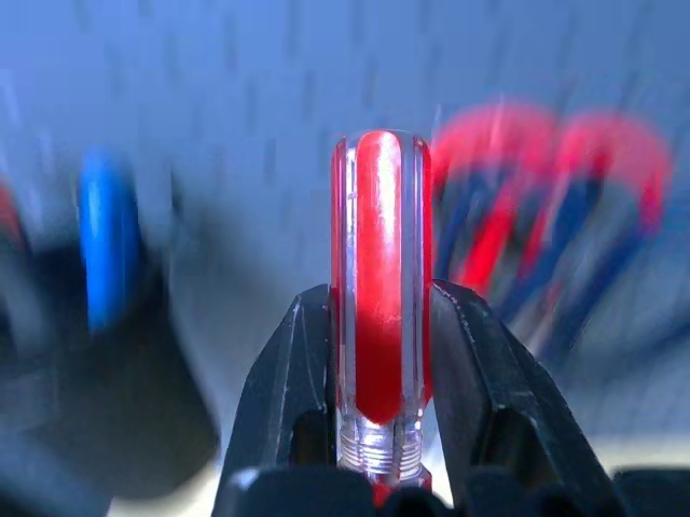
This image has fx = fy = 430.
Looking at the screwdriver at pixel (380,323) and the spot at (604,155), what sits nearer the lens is the screwdriver at pixel (380,323).
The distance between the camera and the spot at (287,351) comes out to 76 mm.
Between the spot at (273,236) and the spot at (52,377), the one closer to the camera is the spot at (52,377).
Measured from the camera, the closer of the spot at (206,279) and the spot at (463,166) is the spot at (463,166).
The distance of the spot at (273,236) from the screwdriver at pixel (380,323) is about 120 mm.
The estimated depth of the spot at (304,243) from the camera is 206 mm.
